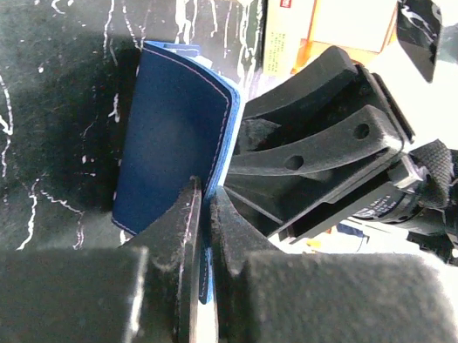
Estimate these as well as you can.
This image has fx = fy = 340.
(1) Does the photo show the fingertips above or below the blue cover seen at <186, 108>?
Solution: Below.
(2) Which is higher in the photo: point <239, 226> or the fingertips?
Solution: The fingertips.
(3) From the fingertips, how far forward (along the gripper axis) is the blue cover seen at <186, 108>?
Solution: About 1.1 inches.
